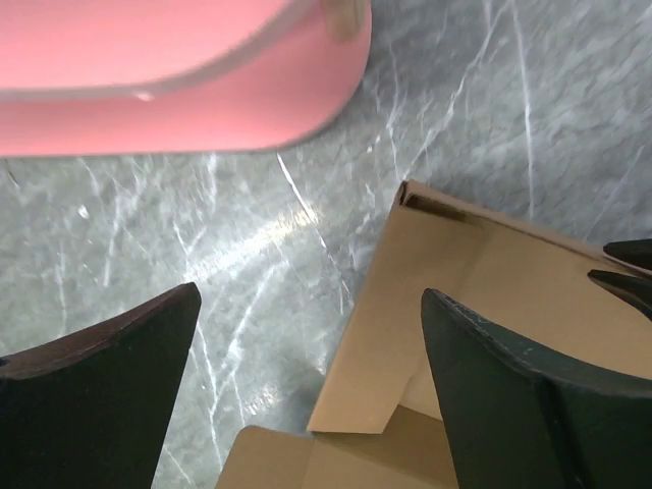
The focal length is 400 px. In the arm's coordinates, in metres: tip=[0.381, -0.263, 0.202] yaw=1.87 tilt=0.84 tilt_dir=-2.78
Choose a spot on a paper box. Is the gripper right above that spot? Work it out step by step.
Paper box: pixel (458, 275)
Spot straight below the gripper: (335, 259)
Error right in the image ≈ 0.077 m
Error up in the image ≈ -0.002 m
Image right, in the arm's axes = (cos(yaw), sin(yaw)) = (cos(1.87), sin(1.87)) = (-0.295, 0.956)
Image up, in the arm's axes = (-sin(yaw), cos(yaw)) = (-0.956, -0.295)
Move = error right * image right + error up * image up = 0.077 * (-0.295, 0.956) + (-0.002) * (-0.956, -0.295) = (-0.021, 0.074) m
New position = tip + move = (0.381, -0.263) + (-0.021, 0.074) = (0.360, -0.189) m
Distance to move = sqrt((-0.021)^2 + 0.074^2) = 0.077 m
Lined up (within 0.02 m)? 0.077 >= 0.02, so no
